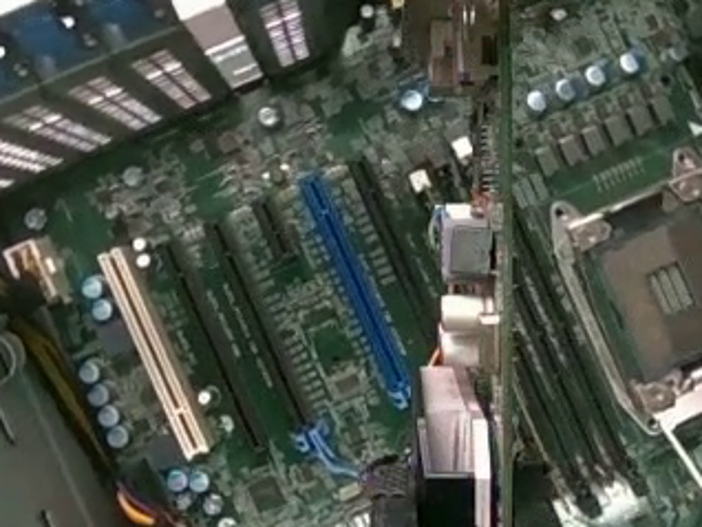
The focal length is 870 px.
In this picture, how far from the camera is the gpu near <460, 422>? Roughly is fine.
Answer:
Somewhere near 6 in.
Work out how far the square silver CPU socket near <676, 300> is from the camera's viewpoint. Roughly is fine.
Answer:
It's roughly 14 in from the lens.
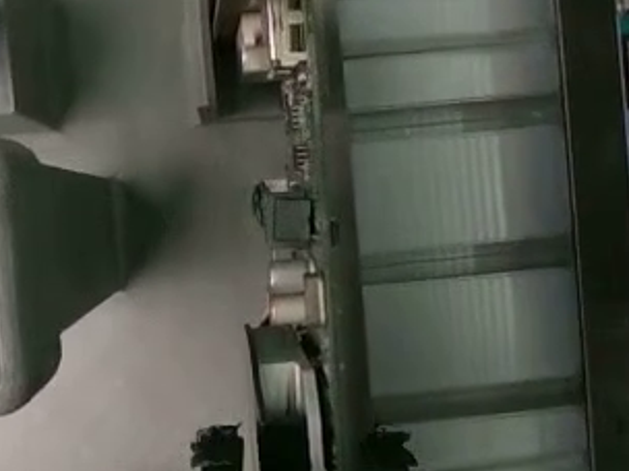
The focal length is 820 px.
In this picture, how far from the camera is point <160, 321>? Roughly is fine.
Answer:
Somewhere near 9 in.
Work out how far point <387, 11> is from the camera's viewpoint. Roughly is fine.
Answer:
It's roughly 9 in from the lens.
